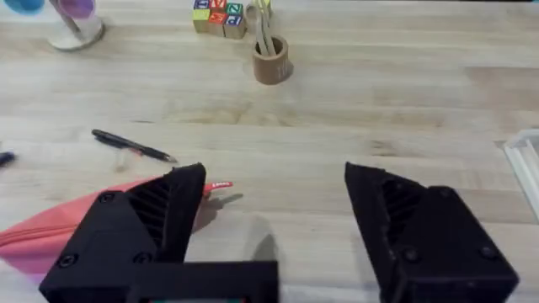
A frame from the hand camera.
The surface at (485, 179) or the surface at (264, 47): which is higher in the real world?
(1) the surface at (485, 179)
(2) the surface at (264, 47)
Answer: (2) the surface at (264, 47)
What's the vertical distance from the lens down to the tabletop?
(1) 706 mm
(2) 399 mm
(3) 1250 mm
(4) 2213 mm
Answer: (2) 399 mm
